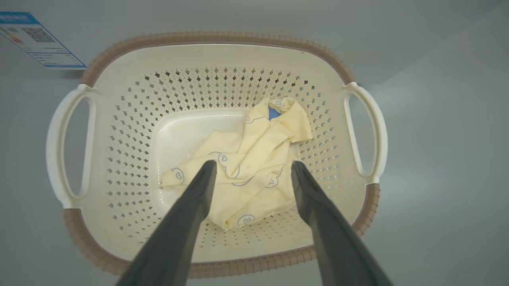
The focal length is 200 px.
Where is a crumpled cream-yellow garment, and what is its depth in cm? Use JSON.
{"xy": [255, 158], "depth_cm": 27.8}
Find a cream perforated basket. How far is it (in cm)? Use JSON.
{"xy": [131, 119], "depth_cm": 26.3}
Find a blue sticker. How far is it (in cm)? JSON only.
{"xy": [37, 39], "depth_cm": 23.0}
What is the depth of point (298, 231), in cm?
22.4
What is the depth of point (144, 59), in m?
0.217
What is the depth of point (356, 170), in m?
0.218
